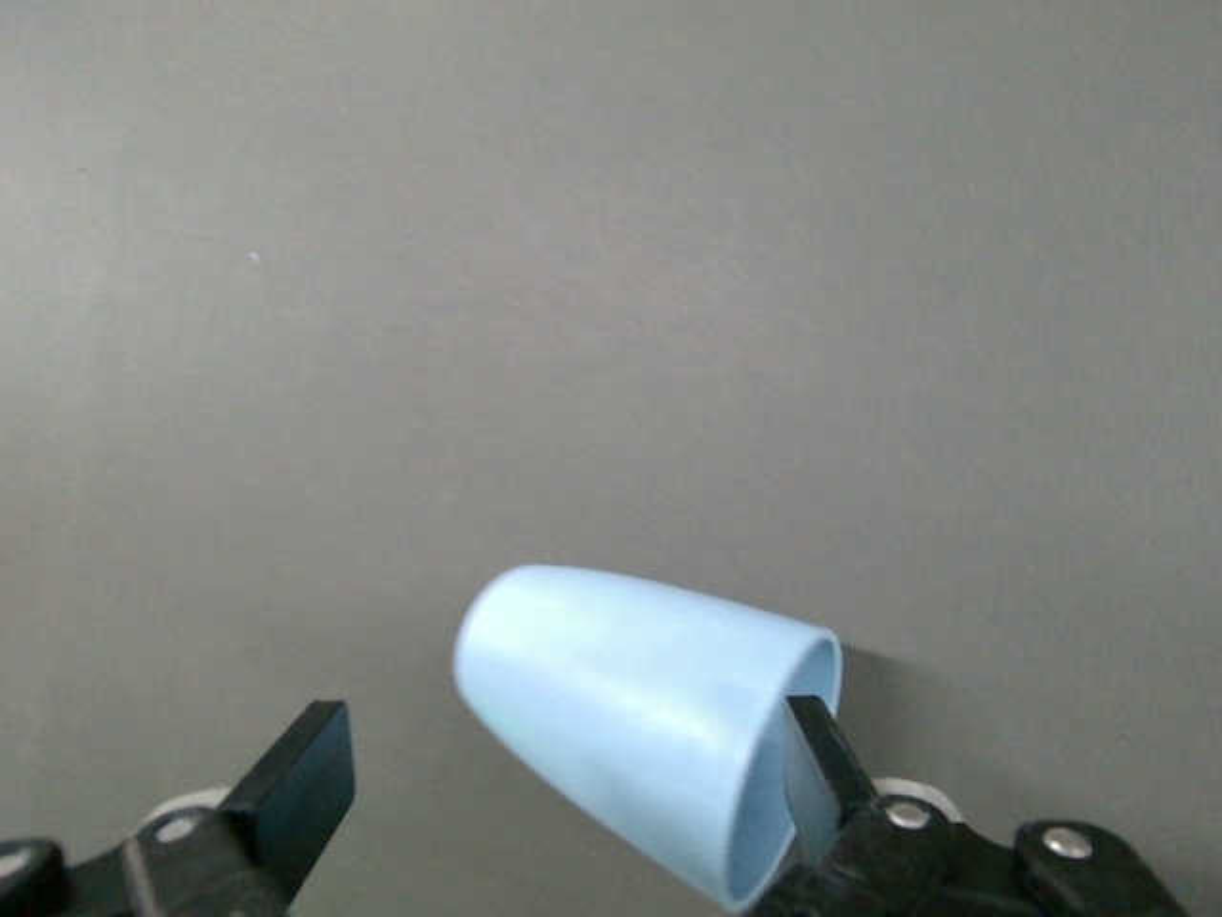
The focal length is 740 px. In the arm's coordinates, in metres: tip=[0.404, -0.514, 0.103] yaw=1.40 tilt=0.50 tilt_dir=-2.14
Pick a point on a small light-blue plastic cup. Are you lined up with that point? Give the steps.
Small light-blue plastic cup: at (638, 692)
Spot straight below the gripper: (619, 722)
Offset right in the image ≈ 0.004 m
Offset up in the image ≈ 0.007 m
Image right, in the arm's axes = (cos(yaw), sin(yaw)) = (cos(1.40), sin(1.40)) = (0.170, 0.985)
Image up, in the arm's axes = (-sin(yaw), cos(yaw)) = (-0.985, 0.170)
Move = offset right × image right + offset up × image up = 0.004 × (0.170, 0.985) + 0.007 × (-0.985, 0.170) = (-0.006, 0.005) m
Goal = tip + move = (0.404, -0.514) + (-0.006, 0.005) = (0.398, -0.509) m
Length of the move = √((-0.006)² + 0.005²) = 0.008 m
Lined up (within 0.02 m)? 0.008 < 0.02, so yes
